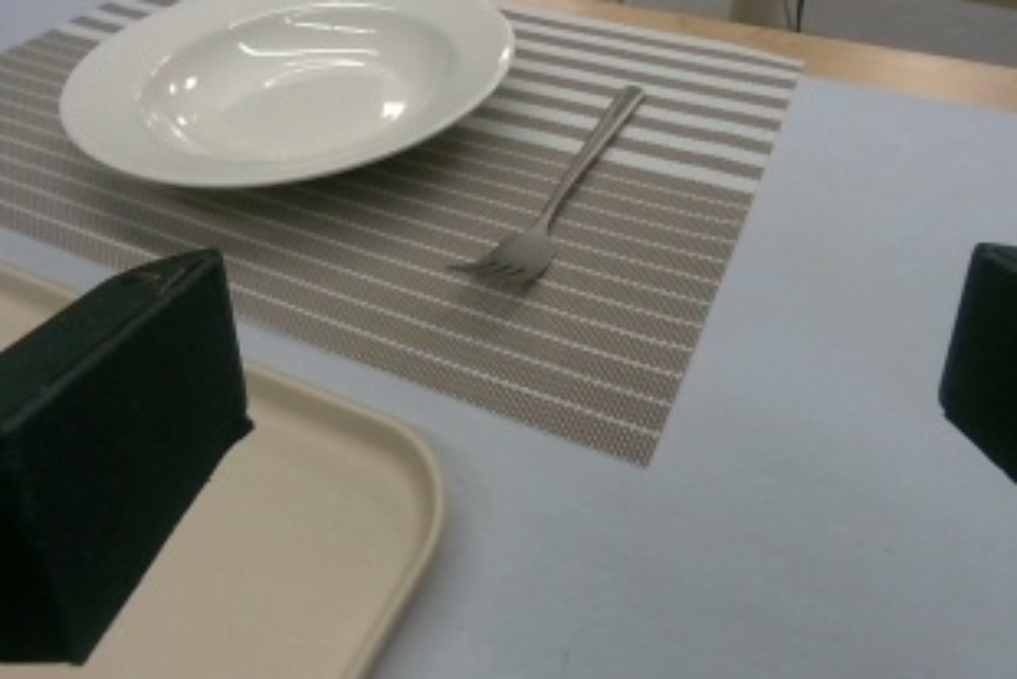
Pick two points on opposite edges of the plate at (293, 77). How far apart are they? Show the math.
Physical size: about 20.6 cm
Edge pixels: (60, 112), (514, 47)
Size in the image = sqrt((514 - 60)^2 + (112 - 47)^2) = 459 px
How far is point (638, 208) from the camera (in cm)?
31.4
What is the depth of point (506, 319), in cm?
26.7
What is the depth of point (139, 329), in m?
0.069
